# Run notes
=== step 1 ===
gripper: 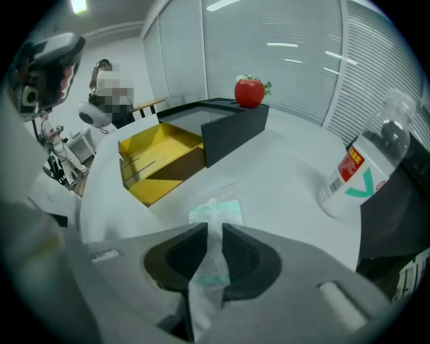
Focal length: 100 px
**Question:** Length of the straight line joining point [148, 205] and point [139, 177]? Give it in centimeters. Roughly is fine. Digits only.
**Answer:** 7

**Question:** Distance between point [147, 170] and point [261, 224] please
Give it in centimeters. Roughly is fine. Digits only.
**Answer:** 22

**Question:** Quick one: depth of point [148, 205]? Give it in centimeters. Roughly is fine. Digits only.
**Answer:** 13

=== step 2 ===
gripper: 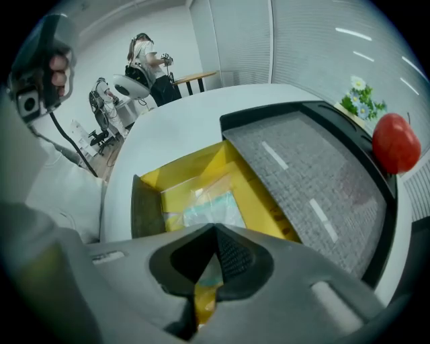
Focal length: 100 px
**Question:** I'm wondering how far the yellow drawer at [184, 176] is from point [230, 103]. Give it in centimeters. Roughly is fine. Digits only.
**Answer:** 31

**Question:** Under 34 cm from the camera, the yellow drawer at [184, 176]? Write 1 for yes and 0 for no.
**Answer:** 1

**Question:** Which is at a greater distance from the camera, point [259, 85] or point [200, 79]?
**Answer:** point [200, 79]

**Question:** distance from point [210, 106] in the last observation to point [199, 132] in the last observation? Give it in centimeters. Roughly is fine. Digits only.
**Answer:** 16

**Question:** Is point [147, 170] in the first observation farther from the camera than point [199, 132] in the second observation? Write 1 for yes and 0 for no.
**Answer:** 0

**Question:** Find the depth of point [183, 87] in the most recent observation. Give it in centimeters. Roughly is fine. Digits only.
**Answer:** 207

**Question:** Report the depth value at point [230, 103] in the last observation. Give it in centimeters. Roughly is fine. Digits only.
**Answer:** 30

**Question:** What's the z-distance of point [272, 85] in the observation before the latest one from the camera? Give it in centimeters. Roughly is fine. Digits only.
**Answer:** 51

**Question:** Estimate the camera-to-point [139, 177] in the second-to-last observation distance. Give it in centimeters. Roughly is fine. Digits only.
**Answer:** 17

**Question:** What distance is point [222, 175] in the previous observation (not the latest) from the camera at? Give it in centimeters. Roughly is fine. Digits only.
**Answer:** 17

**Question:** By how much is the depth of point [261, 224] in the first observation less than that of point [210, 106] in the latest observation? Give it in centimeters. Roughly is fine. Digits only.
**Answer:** 19

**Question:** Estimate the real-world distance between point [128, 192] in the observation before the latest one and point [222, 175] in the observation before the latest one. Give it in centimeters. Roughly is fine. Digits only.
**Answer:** 18

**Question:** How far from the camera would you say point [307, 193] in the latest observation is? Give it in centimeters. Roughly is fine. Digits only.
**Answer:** 6

